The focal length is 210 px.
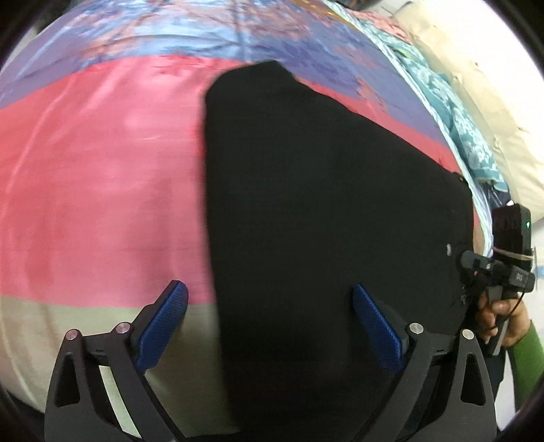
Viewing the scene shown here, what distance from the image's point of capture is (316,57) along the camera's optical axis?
0.270 m

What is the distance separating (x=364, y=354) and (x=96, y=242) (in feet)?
0.619

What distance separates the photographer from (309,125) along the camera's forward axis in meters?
0.163

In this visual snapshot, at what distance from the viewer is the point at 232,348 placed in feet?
0.331

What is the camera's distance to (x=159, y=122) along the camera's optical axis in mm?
131

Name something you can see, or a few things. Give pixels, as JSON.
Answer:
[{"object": "teal floral cloth", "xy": [451, 112]}, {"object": "beige cushion", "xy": [493, 102]}]

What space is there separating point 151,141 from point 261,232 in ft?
0.334

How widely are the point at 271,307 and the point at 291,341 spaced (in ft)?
0.078

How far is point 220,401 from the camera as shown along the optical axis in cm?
8.8

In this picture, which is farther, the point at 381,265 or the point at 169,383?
the point at 381,265

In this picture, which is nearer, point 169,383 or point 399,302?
point 169,383

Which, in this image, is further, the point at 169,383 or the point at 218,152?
the point at 218,152

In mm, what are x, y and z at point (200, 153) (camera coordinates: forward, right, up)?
(135, -48, 51)

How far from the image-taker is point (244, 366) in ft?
0.322

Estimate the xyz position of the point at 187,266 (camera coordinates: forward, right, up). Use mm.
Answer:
(111, -46, -23)

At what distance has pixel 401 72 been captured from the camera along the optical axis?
21.40 inches

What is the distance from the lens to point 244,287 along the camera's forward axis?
0.370ft

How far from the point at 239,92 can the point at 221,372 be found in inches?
8.33
